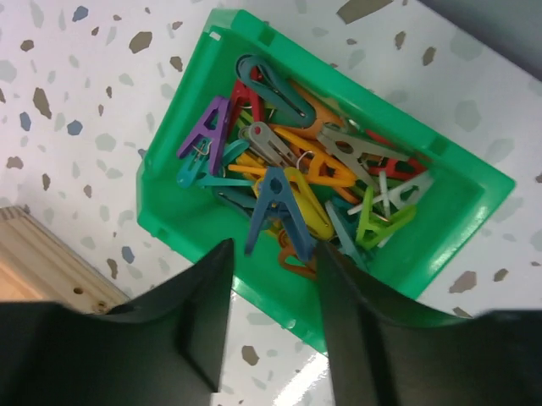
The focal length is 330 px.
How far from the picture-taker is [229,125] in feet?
0.71

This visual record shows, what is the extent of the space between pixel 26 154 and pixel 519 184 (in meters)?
0.38

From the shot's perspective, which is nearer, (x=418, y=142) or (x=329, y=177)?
(x=418, y=142)

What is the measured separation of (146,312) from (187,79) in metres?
0.16

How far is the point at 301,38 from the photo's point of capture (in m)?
0.22

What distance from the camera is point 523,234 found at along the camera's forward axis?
20.9 cm

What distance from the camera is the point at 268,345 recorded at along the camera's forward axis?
0.27 meters

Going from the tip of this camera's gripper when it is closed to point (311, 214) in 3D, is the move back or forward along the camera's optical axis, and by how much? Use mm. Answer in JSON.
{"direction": "forward", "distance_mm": 51}

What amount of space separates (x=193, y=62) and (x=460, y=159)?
0.15 metres

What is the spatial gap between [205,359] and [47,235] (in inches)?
11.14

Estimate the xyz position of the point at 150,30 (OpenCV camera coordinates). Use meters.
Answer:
(-0.093, -0.131, 0.241)

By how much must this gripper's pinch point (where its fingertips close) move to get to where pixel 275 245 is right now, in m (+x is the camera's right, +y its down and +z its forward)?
(0.000, 0.007, 0.071)

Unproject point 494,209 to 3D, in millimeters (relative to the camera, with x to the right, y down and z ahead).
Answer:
(90, 0, 138)

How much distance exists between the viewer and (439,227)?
0.15 meters

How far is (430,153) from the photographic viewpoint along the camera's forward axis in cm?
14.1

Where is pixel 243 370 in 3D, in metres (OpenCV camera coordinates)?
(-0.029, 0.139, 0.282)

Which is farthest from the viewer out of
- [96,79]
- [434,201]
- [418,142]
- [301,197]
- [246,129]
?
[96,79]

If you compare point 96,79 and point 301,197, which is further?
point 96,79

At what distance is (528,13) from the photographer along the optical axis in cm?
17.7

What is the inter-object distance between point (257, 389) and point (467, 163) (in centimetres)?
24.5

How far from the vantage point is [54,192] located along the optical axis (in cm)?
29.2

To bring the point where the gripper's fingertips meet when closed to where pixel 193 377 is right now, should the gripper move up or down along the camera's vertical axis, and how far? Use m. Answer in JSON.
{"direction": "down", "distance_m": 0.021}

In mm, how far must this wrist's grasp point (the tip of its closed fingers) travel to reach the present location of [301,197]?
56

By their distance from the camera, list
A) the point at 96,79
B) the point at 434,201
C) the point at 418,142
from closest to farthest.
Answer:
the point at 418,142 < the point at 434,201 < the point at 96,79

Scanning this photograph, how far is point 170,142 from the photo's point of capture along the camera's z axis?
206 millimetres

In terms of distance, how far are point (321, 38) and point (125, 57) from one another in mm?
148

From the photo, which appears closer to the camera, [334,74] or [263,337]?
[334,74]
